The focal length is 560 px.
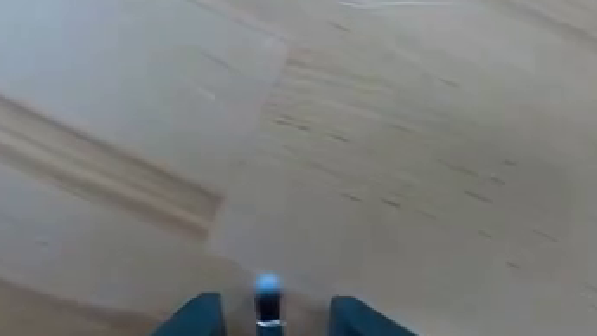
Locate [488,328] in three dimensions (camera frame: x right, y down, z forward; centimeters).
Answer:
(3.6, 3.1, 10.9)

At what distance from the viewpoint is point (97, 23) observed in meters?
0.096

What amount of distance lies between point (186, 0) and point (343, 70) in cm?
3.0

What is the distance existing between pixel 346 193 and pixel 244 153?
2.0 centimetres

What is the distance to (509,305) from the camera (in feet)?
0.360

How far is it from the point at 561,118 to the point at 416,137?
2.7 centimetres

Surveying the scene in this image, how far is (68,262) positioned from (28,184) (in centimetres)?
1.6

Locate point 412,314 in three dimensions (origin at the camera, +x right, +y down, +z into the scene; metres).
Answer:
(0.021, 0.028, 0.107)

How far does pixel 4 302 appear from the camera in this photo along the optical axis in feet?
0.313

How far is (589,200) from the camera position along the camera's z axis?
11.1cm

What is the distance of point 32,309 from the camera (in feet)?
0.315

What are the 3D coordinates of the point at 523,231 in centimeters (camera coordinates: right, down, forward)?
(4.2, 1.2, 10.9)

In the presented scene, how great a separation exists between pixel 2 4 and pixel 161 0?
27 mm

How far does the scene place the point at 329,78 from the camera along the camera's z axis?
0.103 m

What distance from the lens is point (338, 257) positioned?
0.104 metres

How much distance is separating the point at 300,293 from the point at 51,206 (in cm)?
4.8

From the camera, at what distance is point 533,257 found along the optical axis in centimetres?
11.0

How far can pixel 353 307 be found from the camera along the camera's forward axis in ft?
0.327
